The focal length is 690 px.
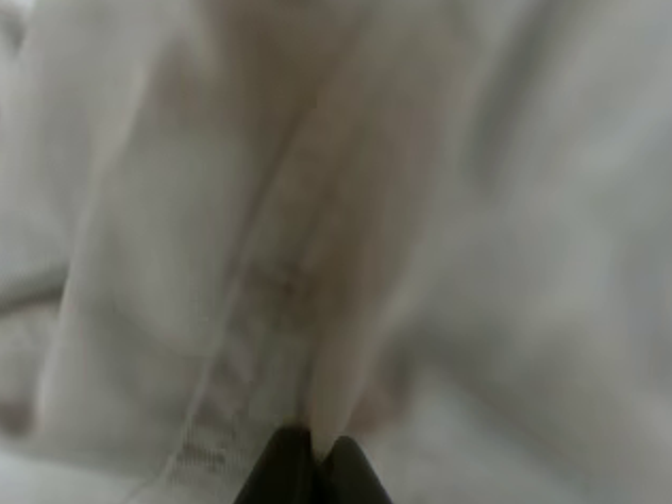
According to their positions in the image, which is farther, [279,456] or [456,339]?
[456,339]

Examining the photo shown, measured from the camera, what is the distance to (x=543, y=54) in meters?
0.134

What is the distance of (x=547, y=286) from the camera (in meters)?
0.133

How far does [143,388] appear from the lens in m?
0.141

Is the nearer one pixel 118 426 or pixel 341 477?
pixel 341 477

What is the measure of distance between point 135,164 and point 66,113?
1.9 cm

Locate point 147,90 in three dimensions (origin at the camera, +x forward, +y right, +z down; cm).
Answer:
(13.7, -3.8, -3.3)

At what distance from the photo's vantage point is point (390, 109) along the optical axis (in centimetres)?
13.9

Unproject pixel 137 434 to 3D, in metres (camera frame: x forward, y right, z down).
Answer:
(0.143, -0.041, 0.037)

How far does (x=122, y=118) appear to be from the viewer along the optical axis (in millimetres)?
138

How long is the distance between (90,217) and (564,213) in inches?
3.69

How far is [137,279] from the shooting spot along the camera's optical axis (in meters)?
0.139

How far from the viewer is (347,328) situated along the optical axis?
140 millimetres

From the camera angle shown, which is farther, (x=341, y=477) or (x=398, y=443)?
(x=398, y=443)

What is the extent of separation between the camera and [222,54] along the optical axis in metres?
0.138

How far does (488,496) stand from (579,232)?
0.175 ft

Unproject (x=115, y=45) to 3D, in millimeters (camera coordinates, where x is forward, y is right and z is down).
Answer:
(139, -45, -42)

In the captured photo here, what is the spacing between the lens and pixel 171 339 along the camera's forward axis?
140 millimetres

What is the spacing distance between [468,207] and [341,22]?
4.6 cm

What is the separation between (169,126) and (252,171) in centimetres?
1.9
